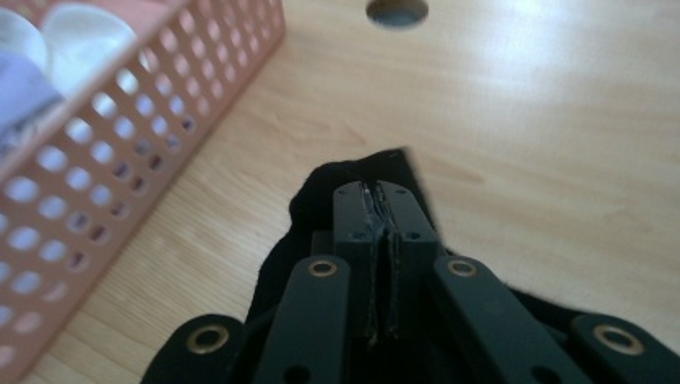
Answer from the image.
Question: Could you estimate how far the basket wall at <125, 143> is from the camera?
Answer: 0.17 m

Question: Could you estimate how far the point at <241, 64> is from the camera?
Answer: 0.23 m

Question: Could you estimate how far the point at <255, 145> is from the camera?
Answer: 0.22 m

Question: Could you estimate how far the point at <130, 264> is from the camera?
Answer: 0.19 m

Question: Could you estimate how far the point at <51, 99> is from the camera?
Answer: 0.24 m

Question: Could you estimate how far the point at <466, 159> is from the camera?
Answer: 0.21 m

